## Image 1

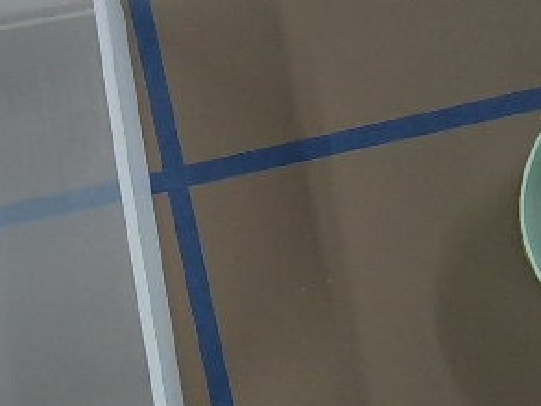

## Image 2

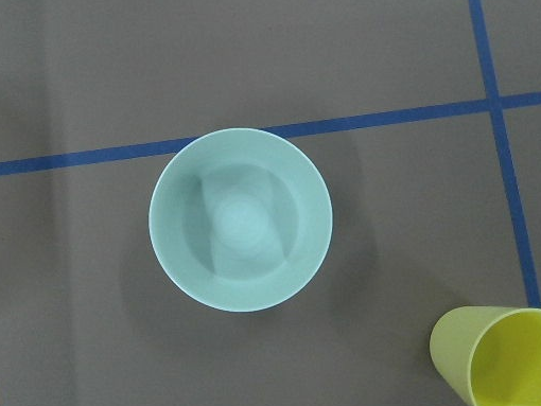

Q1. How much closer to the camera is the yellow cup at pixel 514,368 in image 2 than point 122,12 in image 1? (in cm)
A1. 5.4 cm

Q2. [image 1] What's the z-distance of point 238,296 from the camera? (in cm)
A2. 38.5 cm

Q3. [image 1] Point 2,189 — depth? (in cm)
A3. 39.1 cm

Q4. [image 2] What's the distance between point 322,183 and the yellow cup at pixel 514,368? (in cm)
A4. 18.2 cm

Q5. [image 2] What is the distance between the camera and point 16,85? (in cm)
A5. 35.6 cm

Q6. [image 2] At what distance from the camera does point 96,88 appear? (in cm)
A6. 35.9 cm

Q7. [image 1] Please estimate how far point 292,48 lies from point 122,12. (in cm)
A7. 8.0 cm

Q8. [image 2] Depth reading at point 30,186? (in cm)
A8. 35.2 cm

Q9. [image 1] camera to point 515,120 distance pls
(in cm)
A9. 39.1 cm

